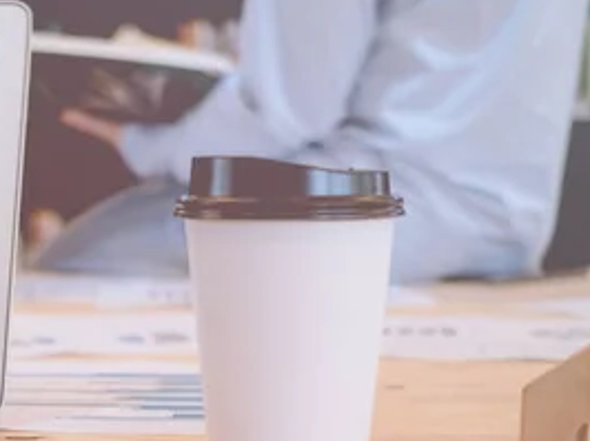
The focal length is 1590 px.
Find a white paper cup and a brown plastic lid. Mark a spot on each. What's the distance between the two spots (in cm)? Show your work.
White paper cup: pixel (289, 313), depth ~ 66.4 cm
Brown plastic lid: pixel (285, 191), depth ~ 65.1 cm
Difference across the image ~ 5.0 cm
Depth difference = 66.4 - 65.1 = 1.3 cm
Straight-line distance = sqrt(difference across the image**2 + depth difference**2) = sqrt(5.0**2 + 1.3**2) = 5.2 cm
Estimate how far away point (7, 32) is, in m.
0.831
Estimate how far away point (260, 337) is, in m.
0.670
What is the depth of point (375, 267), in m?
0.677
